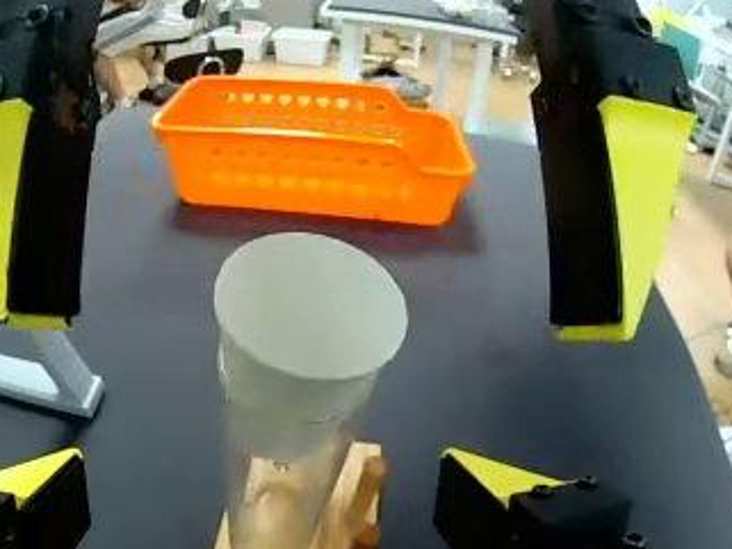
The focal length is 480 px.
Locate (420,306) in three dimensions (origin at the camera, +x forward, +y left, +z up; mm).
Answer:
(379, -43, -25)

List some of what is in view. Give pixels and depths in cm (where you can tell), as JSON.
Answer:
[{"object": "test tube", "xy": [306, 372]}, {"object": "orange basket", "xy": [306, 181], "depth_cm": 42.5}]

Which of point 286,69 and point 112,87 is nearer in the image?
point 112,87

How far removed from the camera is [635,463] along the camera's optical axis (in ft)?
0.95

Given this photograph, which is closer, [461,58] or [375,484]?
[375,484]

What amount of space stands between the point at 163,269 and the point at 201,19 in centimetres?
240.6

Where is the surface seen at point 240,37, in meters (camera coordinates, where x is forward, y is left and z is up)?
(3.149, 0.840, 1.744)

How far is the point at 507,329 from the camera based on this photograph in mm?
374

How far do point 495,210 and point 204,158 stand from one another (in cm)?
30.5

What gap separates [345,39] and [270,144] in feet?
4.53

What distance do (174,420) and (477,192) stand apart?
402 millimetres

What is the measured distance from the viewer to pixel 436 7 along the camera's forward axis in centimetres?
175.3

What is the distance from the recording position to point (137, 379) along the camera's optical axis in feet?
0.94

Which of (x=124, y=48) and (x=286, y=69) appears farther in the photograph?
(x=286, y=69)

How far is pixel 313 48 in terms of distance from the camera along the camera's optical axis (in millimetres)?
3321

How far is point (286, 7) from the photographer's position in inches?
129.81

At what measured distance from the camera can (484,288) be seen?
1.337 ft

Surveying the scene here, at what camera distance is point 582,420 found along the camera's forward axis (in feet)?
1.03
